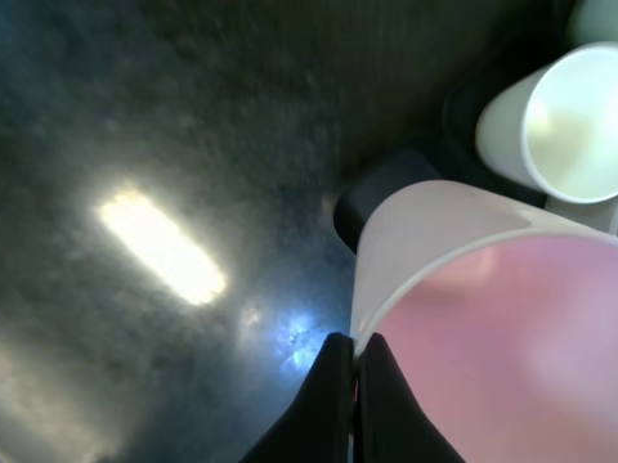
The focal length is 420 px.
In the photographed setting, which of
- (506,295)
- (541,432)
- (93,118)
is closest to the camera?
(541,432)

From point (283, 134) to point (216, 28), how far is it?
0.080 m

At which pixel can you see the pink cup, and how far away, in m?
[522, 323], 0.139 m

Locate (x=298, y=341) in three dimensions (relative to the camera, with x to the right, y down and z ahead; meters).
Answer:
(-0.007, 0.081, 0.307)

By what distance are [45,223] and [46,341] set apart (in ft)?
0.272

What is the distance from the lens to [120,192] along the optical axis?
28.7 centimetres

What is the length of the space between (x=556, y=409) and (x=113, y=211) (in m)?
0.274

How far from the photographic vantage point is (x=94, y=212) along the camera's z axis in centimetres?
28.8

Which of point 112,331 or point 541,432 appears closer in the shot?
point 541,432

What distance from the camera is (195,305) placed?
299 mm

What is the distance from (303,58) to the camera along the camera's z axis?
28.2 cm

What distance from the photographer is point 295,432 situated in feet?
0.212

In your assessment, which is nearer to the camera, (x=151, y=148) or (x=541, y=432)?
(x=541, y=432)

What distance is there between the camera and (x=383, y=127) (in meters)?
0.292

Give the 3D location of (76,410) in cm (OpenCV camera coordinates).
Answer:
(-16.6, 12.9, 30.6)

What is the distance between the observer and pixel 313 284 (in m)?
0.304

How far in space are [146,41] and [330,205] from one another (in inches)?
6.34

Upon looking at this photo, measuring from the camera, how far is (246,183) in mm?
293
